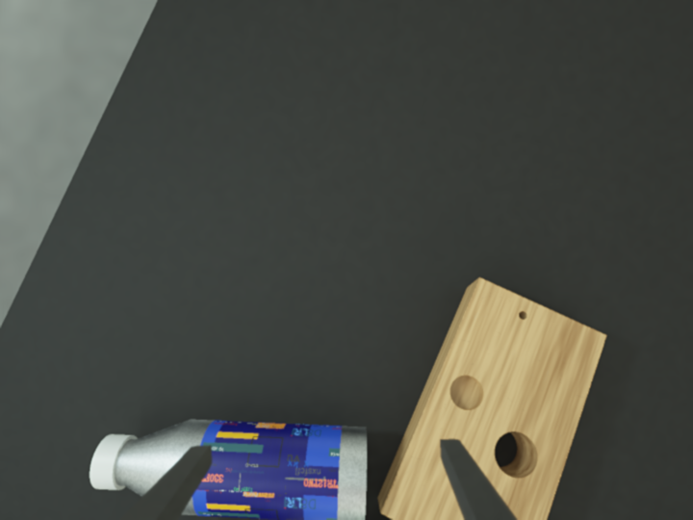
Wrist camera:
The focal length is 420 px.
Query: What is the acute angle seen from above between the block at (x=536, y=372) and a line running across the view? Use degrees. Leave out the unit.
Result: 64
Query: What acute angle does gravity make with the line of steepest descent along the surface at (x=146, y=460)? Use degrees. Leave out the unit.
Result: 64
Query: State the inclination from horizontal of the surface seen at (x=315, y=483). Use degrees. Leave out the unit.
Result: 3
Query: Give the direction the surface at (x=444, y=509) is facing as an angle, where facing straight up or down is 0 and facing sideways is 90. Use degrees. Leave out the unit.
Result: 0
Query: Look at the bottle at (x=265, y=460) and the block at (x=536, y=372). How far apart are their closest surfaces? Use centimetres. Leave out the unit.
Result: 1
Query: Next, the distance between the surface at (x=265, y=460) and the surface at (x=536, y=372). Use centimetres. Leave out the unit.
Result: 17
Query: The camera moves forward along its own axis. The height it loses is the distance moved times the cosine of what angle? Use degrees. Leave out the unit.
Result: 16
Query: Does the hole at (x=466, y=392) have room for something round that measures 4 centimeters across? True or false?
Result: false
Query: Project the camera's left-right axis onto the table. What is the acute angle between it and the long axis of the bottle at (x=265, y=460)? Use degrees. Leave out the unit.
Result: 2
